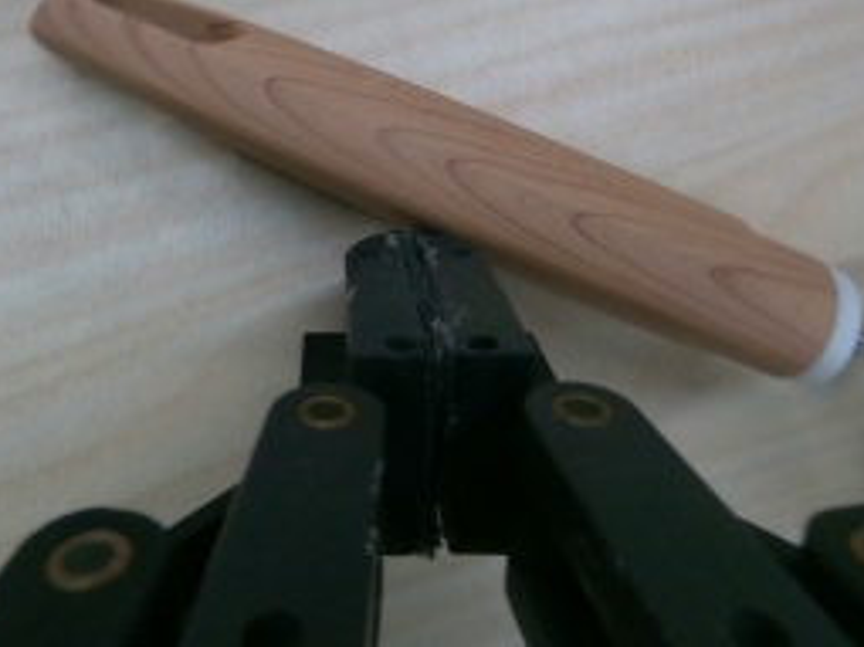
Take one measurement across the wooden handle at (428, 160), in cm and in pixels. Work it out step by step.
Actual size ≈ 13.4 cm
Endpoints: (45, 0), (848, 337)
Apparent size = √((848 − 45)² + (337 − 0)²) = 871 px
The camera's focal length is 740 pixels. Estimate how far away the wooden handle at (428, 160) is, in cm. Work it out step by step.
Distance = focal length × actual size / apparent size = 740 × 13.4 / 871 = 11.4 cm
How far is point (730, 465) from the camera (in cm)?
12.7
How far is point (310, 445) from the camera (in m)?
0.065
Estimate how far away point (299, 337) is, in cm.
11.9
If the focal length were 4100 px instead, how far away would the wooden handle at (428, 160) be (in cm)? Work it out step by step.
Distance = focal length × actual size / apparent size = 4100 × 13.4 / 871 = 63.1 cm
